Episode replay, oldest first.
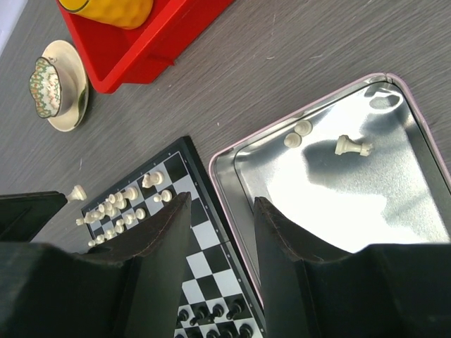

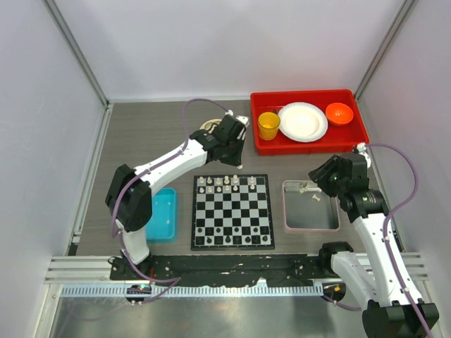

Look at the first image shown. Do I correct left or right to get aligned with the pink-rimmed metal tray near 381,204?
right
